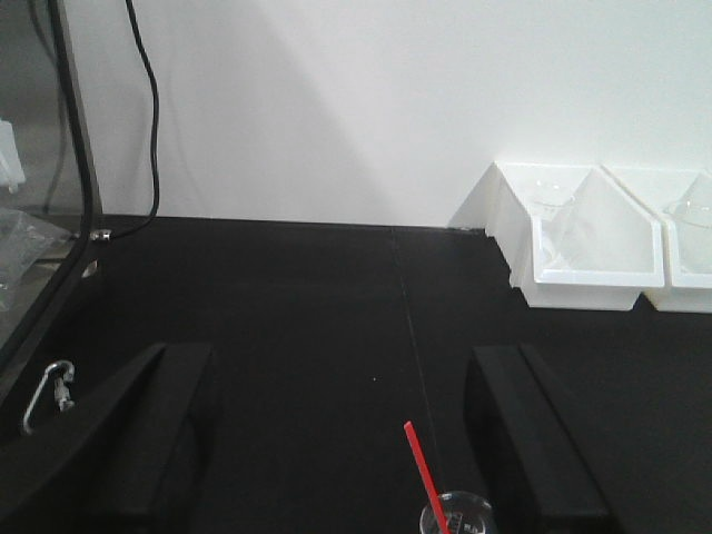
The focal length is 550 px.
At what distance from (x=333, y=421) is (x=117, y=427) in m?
0.455

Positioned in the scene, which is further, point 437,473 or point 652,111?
point 652,111

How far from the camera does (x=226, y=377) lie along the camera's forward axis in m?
0.559

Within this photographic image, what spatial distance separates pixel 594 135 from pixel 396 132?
0.285 m

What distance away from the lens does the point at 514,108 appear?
775mm

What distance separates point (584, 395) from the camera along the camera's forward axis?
56.2 cm

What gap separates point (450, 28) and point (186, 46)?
13.60 inches

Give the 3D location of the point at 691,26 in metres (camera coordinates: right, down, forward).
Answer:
(0.454, -0.282, 0.724)

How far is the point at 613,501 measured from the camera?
71 mm

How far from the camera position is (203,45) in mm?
727

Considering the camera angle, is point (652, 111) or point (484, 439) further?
point (652, 111)

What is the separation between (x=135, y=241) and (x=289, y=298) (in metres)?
0.260

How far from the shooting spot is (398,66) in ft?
2.439

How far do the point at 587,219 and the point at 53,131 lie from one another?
685mm

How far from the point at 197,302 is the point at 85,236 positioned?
6.02 inches

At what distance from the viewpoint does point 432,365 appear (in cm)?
58.9

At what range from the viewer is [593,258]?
2.436ft

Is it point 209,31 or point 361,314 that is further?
point 209,31

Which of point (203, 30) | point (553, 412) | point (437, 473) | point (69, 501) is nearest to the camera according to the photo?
point (69, 501)

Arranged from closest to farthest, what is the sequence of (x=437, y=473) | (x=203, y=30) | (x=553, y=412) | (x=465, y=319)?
1. (x=553, y=412)
2. (x=437, y=473)
3. (x=465, y=319)
4. (x=203, y=30)

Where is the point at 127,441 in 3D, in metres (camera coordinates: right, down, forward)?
(-0.033, 0.030, 0.084)

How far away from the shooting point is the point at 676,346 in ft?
2.088

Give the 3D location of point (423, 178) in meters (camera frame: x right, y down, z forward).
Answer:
(0.119, -0.096, 0.826)
